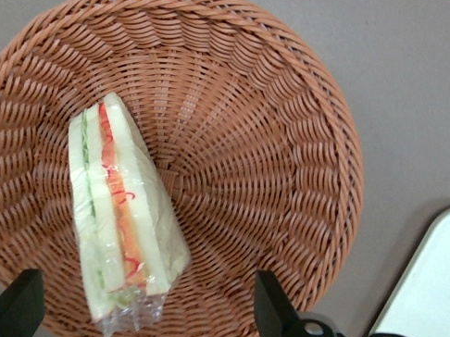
**Question:** Where is the reddish-brown wicker basket near 243,117 left-right relative to the gripper fingers, and how far?
**Answer:** 64 mm to the right

**Question:** Before grasping, in my camera's picture, do I need to go up or down to point straight at the reddish-brown wicker basket near 243,117?
**Answer:** up

**Question:** Along the gripper's pointing direction, how far is the fingertip plane from the reddish-brown wicker basket near 243,117?
**Answer:** approx. 131 mm

